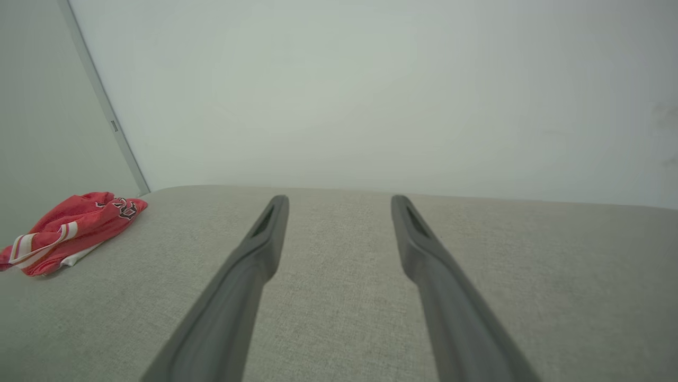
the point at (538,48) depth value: 438 mm
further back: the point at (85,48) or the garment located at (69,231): The point at (85,48)
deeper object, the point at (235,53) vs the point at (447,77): The point at (235,53)
